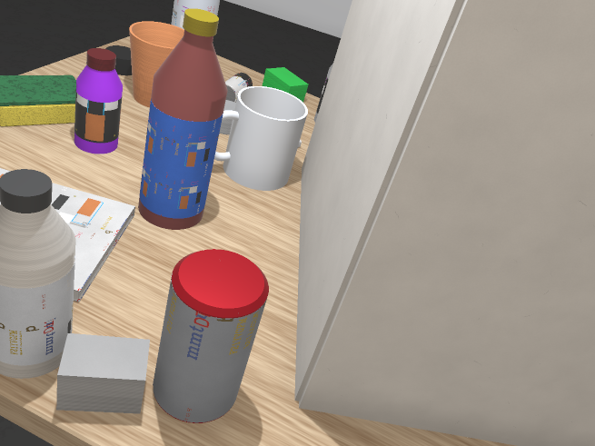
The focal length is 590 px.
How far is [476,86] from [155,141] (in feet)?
1.114

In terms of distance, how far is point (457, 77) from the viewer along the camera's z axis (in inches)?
12.27

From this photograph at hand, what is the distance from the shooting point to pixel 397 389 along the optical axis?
1.513ft

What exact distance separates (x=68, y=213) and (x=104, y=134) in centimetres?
13.9

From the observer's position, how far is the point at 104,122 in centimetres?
67.0

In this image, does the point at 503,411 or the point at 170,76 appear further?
the point at 170,76

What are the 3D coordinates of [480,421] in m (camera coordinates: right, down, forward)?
(0.152, 0.164, 0.483)

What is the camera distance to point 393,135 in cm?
35.6

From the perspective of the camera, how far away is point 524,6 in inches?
11.40

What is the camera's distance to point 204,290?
38.3 cm

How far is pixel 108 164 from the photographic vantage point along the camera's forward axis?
680 mm

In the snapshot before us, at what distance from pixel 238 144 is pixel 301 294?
21.8 centimetres

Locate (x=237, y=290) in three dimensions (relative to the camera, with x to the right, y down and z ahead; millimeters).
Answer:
(-40, 45, 391)

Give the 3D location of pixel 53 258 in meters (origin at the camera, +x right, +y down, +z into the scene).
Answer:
(-0.159, 0.023, 0.386)

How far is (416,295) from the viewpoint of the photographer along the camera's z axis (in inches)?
15.86

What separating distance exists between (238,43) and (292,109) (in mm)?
2259

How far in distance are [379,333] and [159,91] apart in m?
0.293

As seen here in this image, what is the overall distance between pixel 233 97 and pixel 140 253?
363 millimetres

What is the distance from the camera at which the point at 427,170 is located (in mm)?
345
